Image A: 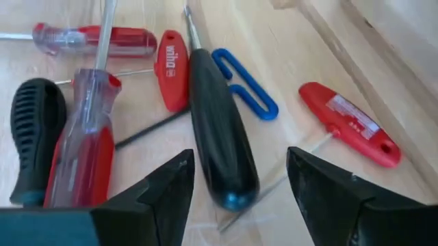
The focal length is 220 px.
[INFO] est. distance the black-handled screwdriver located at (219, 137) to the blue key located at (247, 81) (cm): 7.4
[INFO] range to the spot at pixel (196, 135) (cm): 13.0
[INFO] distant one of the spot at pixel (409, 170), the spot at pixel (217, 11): spot at pixel (217, 11)
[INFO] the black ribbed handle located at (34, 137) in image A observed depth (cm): 12.7
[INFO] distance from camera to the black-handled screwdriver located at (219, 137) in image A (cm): 11.8
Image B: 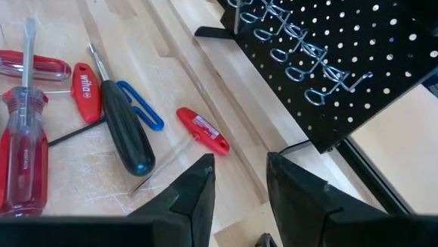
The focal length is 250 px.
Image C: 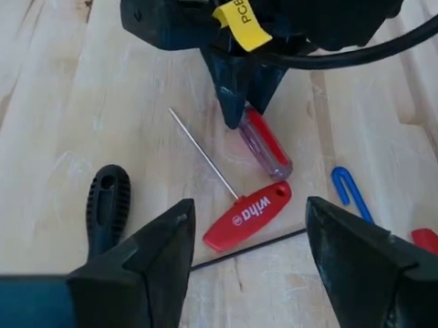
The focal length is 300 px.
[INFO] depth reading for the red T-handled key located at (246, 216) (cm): 21.4
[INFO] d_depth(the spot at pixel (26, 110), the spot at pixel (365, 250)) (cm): 16.9
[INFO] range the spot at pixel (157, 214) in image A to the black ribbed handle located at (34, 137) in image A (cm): 11.3
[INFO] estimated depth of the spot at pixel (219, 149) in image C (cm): 24.9
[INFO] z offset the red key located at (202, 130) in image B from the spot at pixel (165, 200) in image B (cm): 22.0
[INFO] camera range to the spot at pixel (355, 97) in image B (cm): 29.2
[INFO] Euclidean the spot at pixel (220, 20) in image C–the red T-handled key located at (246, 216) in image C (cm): 13.0
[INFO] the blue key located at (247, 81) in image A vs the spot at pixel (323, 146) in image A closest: spot at pixel (323, 146) in image A
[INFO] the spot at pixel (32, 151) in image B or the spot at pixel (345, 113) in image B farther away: spot at pixel (345, 113) in image B
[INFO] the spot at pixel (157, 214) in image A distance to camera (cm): 6.1
